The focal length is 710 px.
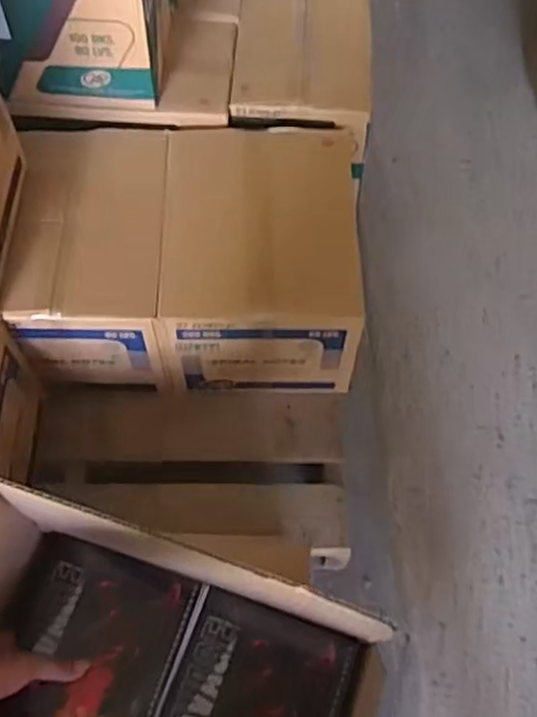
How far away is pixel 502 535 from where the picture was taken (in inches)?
56.10

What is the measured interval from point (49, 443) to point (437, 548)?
76.8cm

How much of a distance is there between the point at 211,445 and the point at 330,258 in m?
0.434

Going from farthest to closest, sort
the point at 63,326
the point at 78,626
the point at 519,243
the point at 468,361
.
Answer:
the point at 519,243 > the point at 468,361 > the point at 63,326 > the point at 78,626

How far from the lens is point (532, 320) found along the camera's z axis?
5.481 ft

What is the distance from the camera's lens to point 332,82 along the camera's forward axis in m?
1.360

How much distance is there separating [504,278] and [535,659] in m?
0.861

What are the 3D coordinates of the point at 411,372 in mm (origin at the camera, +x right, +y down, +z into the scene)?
(318, 31, 1590)

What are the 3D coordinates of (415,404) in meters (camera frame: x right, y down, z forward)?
(0.316, 0.098, 1.546)

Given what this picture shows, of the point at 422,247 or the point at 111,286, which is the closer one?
the point at 111,286

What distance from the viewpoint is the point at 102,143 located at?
130.4 cm

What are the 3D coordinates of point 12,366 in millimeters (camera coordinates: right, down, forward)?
(-421, 12, 1175)

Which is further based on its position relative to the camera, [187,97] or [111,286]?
[187,97]

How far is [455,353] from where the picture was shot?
1624 millimetres

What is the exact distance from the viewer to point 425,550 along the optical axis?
140.0 centimetres

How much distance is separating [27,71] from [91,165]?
189mm

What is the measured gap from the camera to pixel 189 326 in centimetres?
118.4

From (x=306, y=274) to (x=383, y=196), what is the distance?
2.241 ft

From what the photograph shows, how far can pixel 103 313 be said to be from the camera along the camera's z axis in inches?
45.62

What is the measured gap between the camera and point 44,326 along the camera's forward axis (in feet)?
3.772

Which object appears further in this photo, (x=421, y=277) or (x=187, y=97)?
(x=421, y=277)

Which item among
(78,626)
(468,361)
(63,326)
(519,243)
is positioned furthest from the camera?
(519,243)

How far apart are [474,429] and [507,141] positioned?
817 millimetres
